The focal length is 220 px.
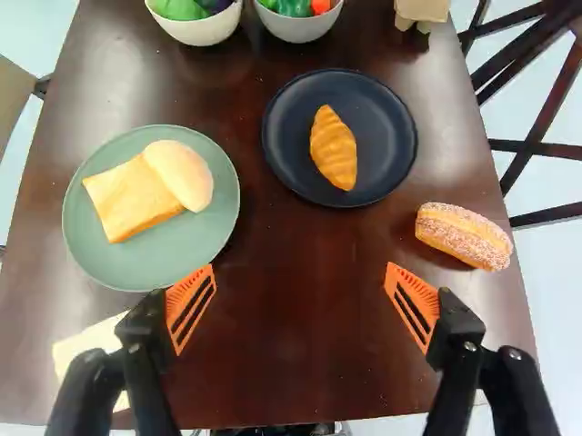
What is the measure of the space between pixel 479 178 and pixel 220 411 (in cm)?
53.2

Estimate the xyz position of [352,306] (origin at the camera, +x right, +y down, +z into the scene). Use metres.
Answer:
(0.077, 0.115, 0.315)

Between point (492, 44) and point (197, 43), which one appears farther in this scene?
point (492, 44)

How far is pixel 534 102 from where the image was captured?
1.327 m

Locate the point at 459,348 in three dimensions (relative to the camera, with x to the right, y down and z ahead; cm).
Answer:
(7.8, 5.9, 10.4)

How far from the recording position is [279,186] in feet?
1.155

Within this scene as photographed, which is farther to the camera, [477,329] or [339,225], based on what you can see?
[339,225]

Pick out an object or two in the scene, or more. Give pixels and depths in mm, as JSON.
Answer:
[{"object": "green plate", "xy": [182, 259], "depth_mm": 314}, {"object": "sugared roll", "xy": [463, 238], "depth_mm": 286}, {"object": "croissant", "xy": [335, 148], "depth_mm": 319}, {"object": "round bun", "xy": [182, 173], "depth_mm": 289}, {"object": "dark blue plate", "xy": [386, 173], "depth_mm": 358}, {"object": "toast slice", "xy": [135, 197], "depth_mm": 314}]

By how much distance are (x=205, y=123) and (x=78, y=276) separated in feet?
0.994

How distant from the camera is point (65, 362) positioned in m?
0.268

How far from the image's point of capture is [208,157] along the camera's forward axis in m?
0.347

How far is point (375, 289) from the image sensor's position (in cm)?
32.2

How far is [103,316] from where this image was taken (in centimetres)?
29.8

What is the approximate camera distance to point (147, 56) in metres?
0.393

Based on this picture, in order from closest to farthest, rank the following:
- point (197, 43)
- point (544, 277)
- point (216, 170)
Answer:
1. point (216, 170)
2. point (197, 43)
3. point (544, 277)

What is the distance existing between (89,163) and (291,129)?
32.1cm

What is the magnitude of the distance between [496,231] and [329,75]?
361mm

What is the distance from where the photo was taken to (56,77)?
1.220 feet
